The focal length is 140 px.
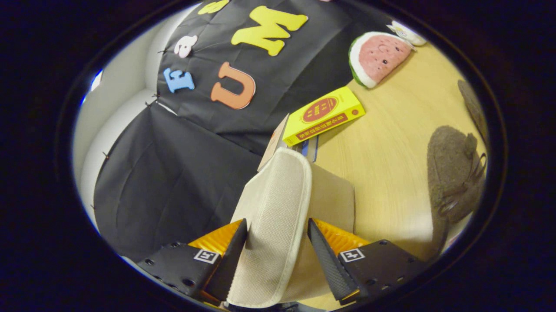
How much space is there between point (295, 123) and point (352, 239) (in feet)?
1.399

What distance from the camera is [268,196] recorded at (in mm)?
133

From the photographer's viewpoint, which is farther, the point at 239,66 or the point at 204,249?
the point at 239,66

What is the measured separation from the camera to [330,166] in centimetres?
33.1

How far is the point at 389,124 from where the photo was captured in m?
0.211

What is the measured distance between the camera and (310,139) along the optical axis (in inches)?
17.97

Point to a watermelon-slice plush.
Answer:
[377, 56]

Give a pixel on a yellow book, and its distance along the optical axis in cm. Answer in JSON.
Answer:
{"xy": [323, 115], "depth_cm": 36.6}

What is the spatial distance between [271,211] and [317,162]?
29.8 centimetres

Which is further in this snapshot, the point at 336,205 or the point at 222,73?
the point at 222,73

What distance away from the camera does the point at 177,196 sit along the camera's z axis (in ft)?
2.613

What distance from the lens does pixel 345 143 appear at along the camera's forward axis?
1.067ft

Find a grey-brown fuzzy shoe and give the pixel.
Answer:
(454, 173)

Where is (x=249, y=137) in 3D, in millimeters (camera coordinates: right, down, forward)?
(-248, -185, 1041)

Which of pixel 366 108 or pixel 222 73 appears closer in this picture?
pixel 366 108

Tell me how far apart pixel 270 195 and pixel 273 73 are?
0.760 metres

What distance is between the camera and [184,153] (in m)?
0.936

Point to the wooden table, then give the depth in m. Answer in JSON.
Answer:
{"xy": [391, 129], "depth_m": 0.204}

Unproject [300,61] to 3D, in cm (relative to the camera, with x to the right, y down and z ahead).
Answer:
(9.3, -55.7, 52.9)

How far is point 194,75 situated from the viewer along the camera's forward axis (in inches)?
28.65

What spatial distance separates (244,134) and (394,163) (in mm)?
1001
